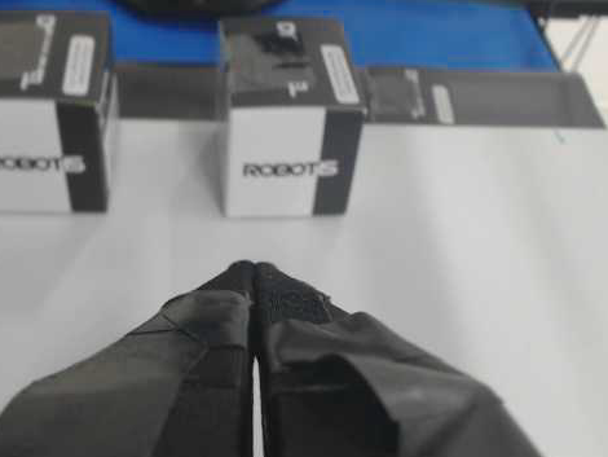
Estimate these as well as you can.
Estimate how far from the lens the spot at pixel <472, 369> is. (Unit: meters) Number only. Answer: 0.277
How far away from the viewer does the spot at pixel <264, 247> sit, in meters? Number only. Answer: 0.310
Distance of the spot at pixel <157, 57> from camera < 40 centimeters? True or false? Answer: false
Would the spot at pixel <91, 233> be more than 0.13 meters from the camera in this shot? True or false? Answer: true
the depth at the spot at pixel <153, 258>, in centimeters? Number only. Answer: 30.1
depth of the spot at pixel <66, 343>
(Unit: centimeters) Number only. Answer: 26.9
